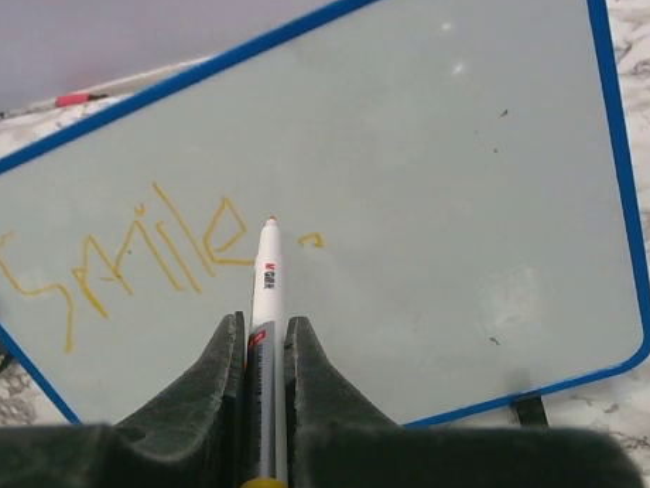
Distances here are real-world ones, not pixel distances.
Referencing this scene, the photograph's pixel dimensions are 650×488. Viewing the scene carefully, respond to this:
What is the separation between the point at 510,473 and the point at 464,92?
0.197m

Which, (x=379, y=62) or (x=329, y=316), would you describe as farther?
(x=329, y=316)

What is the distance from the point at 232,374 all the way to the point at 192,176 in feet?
0.459

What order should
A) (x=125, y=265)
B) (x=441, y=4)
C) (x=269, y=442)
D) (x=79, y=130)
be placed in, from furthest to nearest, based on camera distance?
(x=125, y=265)
(x=79, y=130)
(x=441, y=4)
(x=269, y=442)

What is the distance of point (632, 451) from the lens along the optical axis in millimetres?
272

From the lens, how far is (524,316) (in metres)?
0.256

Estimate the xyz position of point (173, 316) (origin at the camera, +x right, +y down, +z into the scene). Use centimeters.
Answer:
(-7.2, 3.4, 25.9)

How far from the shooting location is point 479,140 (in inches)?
8.69

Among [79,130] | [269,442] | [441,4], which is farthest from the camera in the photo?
[79,130]

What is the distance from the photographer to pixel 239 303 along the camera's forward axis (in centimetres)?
25.5

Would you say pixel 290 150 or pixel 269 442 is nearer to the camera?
pixel 269 442

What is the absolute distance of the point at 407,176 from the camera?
227 mm

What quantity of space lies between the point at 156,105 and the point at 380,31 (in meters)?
0.090

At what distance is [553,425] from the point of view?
29.1 centimetres

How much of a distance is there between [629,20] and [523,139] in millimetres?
311

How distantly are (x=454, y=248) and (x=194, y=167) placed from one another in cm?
11.5

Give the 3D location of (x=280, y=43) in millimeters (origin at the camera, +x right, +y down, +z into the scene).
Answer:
(-17, -74, 206)

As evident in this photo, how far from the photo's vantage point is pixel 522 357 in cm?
26.7

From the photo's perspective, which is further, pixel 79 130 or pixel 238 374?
pixel 79 130

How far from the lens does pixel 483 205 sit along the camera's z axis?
0.763ft

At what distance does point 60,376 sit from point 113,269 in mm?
77

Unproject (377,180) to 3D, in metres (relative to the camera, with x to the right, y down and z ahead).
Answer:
(0.021, -0.026, 0.228)

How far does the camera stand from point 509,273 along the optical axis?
247mm
